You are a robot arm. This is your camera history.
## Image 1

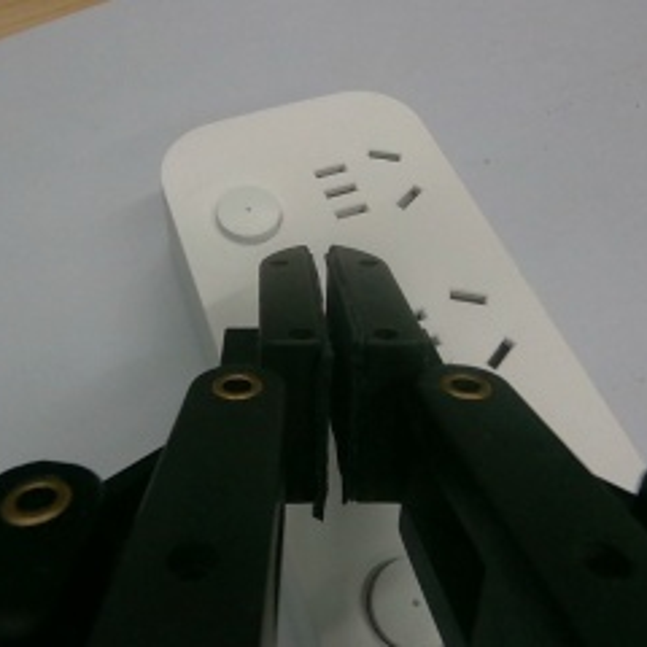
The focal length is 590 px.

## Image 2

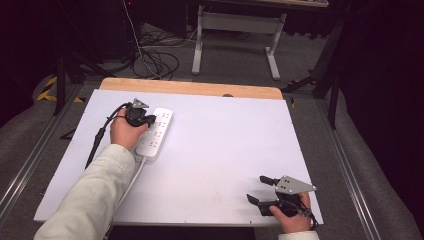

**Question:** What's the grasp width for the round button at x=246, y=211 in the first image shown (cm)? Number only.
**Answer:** 1.4

